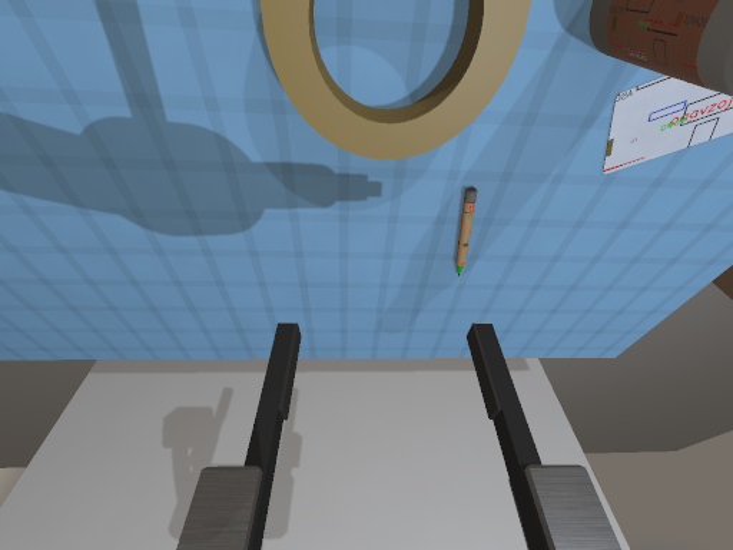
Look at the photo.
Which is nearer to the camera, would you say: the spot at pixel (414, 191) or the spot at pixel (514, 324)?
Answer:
Comparing how far the spot at pixel (414, 191) and the spot at pixel (514, 324) are from the camera, the nearer is the spot at pixel (414, 191).
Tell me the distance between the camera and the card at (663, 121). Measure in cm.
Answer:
The card at (663, 121) is at a depth of 18.5 centimetres.
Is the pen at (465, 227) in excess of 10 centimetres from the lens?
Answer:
Yes.
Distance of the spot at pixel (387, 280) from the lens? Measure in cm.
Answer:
The spot at pixel (387, 280) lies at roughly 27.9 centimetres from the camera.
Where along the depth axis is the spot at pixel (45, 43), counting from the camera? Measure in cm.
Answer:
The spot at pixel (45, 43) has a depth from the camera of 14.9 centimetres.
